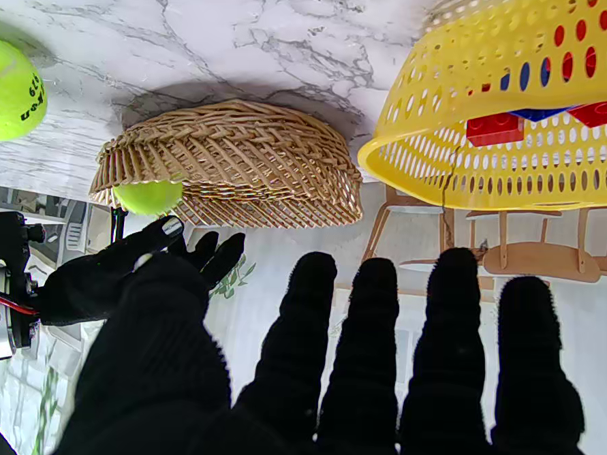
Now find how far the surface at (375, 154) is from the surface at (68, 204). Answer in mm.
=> approx. 1970 mm
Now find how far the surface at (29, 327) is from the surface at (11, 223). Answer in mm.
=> approx. 91 mm
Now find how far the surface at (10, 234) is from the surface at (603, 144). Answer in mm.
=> approx. 459 mm
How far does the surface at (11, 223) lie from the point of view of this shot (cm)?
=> approx. 34.8 cm
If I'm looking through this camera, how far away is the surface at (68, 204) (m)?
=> approx. 1.840 m
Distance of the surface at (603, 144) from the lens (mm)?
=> approx. 221 mm
